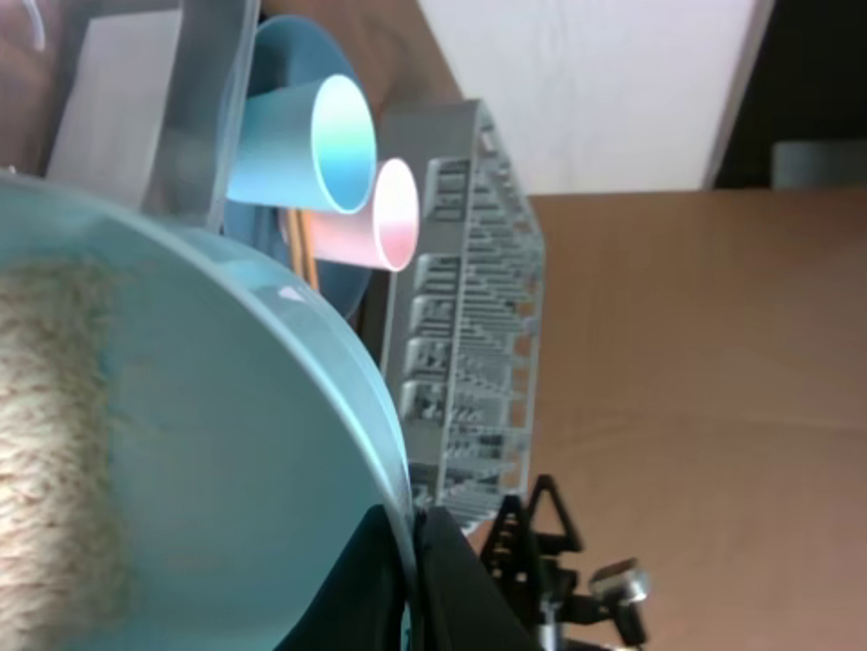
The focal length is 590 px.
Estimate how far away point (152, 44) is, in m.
0.245
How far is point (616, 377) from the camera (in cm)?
109.2
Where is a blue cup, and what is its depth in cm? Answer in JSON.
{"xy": [307, 150], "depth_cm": 30.4}
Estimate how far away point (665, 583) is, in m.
1.009
